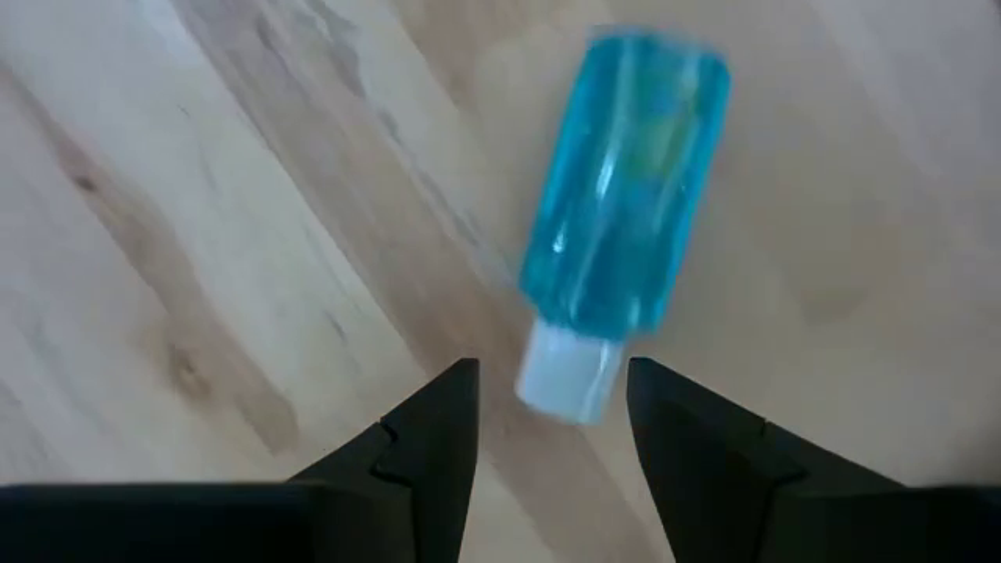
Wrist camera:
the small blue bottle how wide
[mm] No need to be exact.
About 36 millimeters
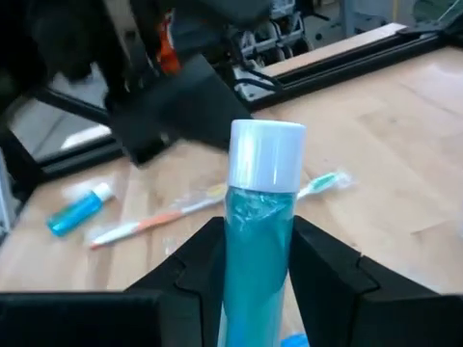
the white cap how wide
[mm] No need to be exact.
About 22 millimeters
